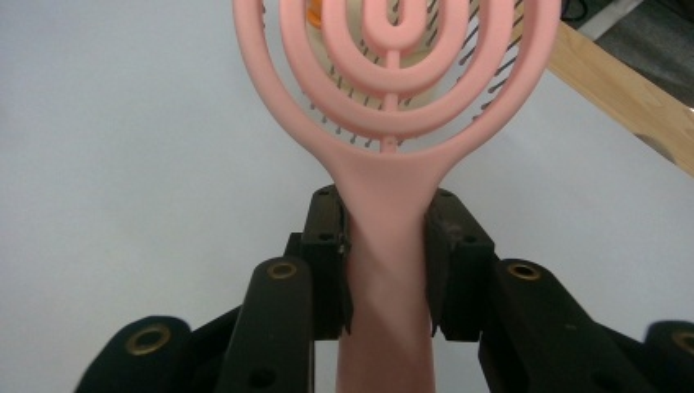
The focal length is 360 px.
Input: Which sits closer to the camera, the brush handle at x=385, y=271 or the surface at x=634, y=218, in this frame?
Output: The brush handle at x=385, y=271 sits closer.
Input: If you stretched a string from the brush handle at x=385, y=271 straight to the surface at x=246, y=151, how long would it be?
Output: It comes to 186 mm.
Input: distance camera the surface at x=462, y=161
Output: 253 mm.
Input: I want to know how far the surface at x=683, y=212 is from the camera.
Output: The camera is 254 mm from the surface at x=683, y=212.
